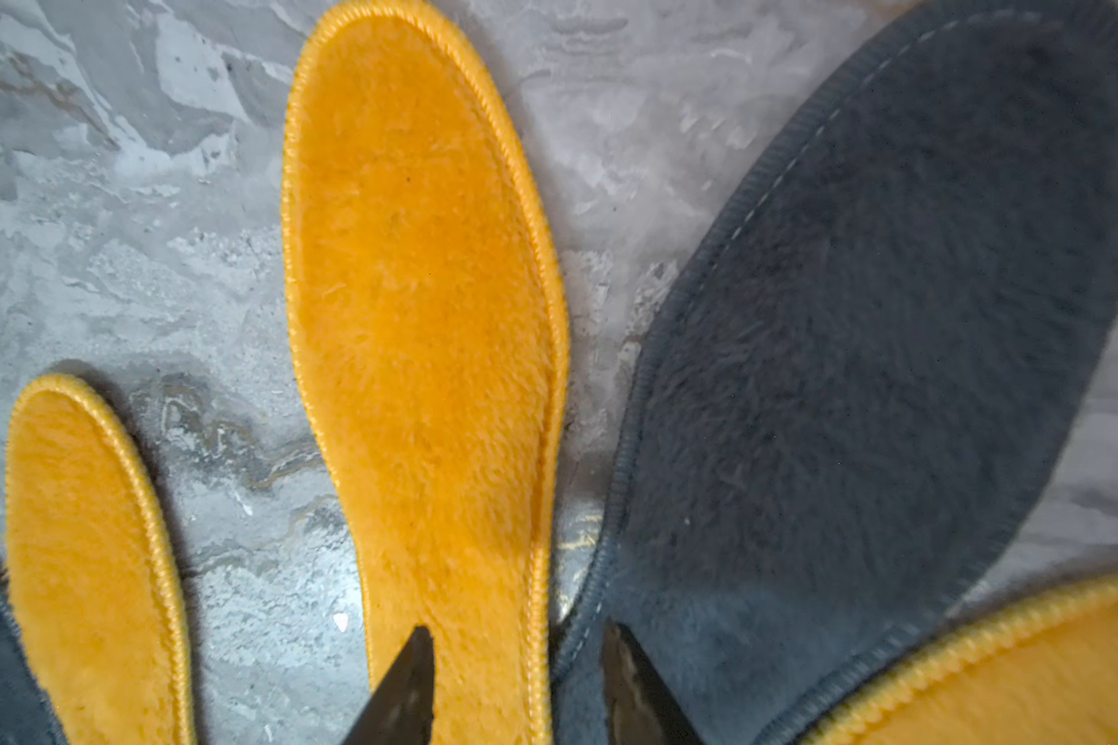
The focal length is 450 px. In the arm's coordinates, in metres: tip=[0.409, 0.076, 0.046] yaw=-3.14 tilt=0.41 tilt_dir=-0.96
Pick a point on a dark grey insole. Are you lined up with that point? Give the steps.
Dark grey insole: at (873, 347)
Where the gripper would land: (550, 585)
Error right in the image ~ 0.069 m
Error up in the image ~ 0.060 m
Image right, in the arm's axes = (cos(yaw), sin(yaw)) = (cos(-3.14), sin(-3.14)) = (-1.000, -0.002)
Image up, in the arm's axes = (-sin(yaw), cos(yaw)) = (0.002, -1.000)
Move = error right * image right + error up * image up = 0.069 * (-1.000, -0.002) + 0.060 * (0.002, -1.000) = (-0.069, -0.060) m
Goal = tip + move = (0.409, 0.076) + (-0.069, -0.060) = (0.340, 0.016) m
Length of the move = sqrt((-0.069)**2 + (-0.060)**2) = 0.091 m
Lined up (within 0.02 m)? 0.091 >= 0.02, so no
